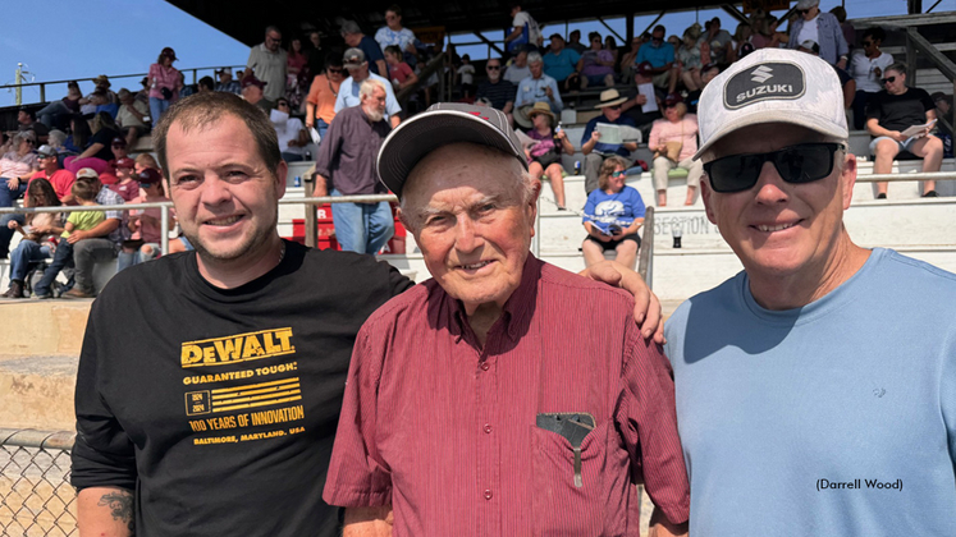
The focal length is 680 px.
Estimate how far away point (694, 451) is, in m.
0.907
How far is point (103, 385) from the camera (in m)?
1.102
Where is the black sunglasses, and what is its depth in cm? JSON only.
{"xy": [782, 161], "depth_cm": 88.2}
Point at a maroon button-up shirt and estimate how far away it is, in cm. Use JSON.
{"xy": [490, 408], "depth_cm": 89.4}
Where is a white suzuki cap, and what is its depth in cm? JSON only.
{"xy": [772, 96], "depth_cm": 86.8}
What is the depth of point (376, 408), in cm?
96.5
